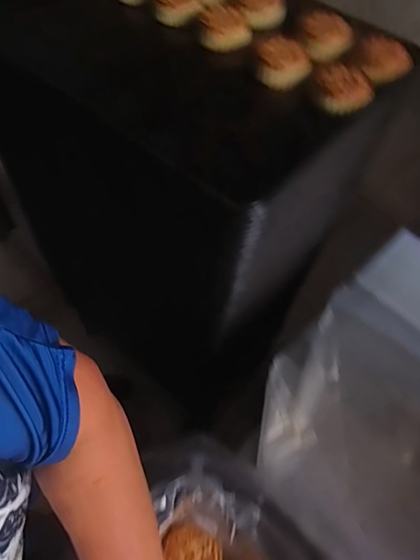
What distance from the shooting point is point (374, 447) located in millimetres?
589

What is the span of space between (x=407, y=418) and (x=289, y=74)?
20.93 inches

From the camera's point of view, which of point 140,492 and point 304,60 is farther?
point 304,60

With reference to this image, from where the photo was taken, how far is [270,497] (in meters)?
0.51

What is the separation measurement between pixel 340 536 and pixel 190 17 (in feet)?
2.48

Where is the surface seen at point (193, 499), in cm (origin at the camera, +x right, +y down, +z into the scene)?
(-2.0, 25.9, 45.5)

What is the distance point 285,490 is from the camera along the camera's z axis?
1.727 ft

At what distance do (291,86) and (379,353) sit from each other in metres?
0.44

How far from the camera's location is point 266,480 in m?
0.53

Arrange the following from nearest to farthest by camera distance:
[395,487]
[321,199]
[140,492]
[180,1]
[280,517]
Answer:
[140,492] < [280,517] < [395,487] < [180,1] < [321,199]

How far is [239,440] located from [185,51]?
59.4 centimetres

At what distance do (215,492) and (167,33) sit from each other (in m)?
0.65

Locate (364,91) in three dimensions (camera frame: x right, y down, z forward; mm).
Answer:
(192, -234, 503)

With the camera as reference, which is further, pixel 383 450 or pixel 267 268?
pixel 267 268

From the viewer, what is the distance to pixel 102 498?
0.924ft

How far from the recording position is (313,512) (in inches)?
20.35

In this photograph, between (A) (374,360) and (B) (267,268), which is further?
(B) (267,268)

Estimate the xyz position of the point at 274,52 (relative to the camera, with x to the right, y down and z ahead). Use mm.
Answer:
(84, -295, 524)

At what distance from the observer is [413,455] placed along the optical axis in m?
0.58

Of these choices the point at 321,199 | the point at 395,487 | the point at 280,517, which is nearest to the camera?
the point at 280,517

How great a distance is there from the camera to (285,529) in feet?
1.60

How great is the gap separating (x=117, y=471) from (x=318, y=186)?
2.107 feet

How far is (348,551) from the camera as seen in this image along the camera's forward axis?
1.598ft
